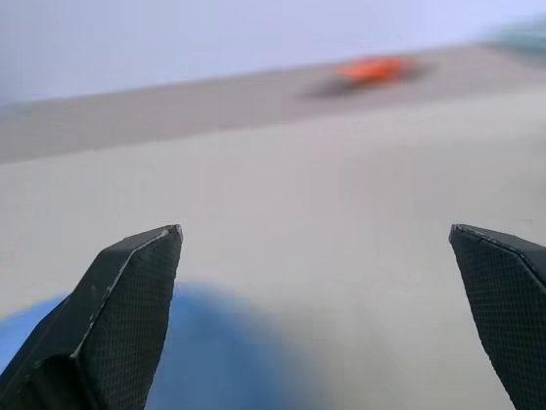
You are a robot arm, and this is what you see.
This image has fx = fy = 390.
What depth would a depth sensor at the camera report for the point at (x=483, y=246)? 84 mm
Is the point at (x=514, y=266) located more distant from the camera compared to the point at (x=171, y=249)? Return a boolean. false
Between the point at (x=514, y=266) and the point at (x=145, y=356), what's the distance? 75 mm
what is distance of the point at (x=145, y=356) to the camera 77 mm
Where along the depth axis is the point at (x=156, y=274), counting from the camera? 85 mm
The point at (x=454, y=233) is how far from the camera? 99 mm
